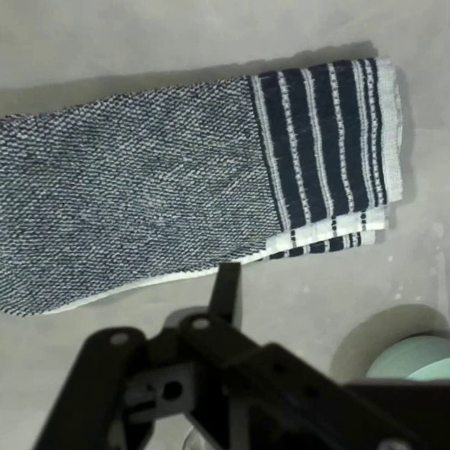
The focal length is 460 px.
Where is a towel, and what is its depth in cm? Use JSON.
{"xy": [125, 189], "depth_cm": 33.1}
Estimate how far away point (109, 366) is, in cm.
9.7
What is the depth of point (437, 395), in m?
0.092
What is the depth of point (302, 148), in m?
0.359
